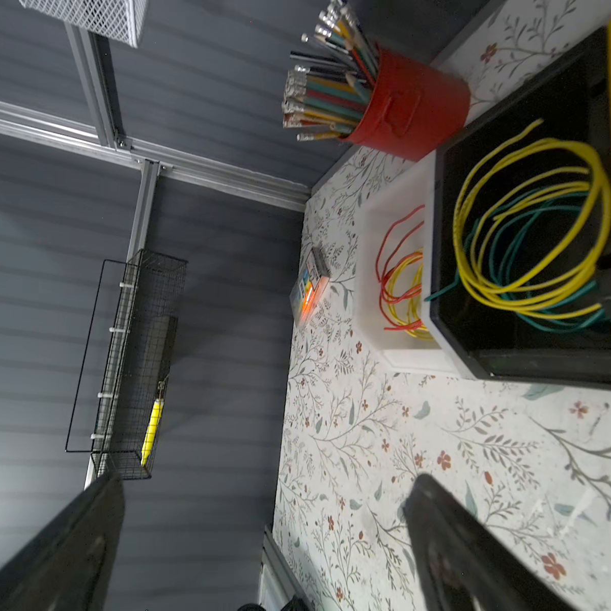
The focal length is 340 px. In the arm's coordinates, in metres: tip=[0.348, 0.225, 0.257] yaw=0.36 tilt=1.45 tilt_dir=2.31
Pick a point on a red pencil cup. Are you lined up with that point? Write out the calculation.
Red pencil cup: pixel (417, 109)
Spot straight below the gripper: right of the picture
Offset right in the picture: about 0.007 m (measured in the arm's xy plane; from this camera angle, the point appears left of the landing spot)
Offset up in the picture: about 0.348 m
Picture right, in the arm's axes = (cos(yaw), sin(yaw)) = (cos(0.36), sin(0.36)) = (0.936, 0.352)
Picture up, in the arm's axes = (-sin(yaw), cos(yaw)) = (-0.352, 0.936)
Move = offset right * picture right + offset up * picture up = 0.007 * (0.936, 0.352) + 0.348 * (-0.352, 0.936) = (-0.116, 0.328) m
Target = tip + move = (0.348, 0.225) + (-0.116, 0.328) = (0.232, 0.553) m
Length of the move = sqrt((-0.116)^2 + 0.328^2) = 0.348 m
Lined up (within 0.02 m)? 0.348 >= 0.02, so no
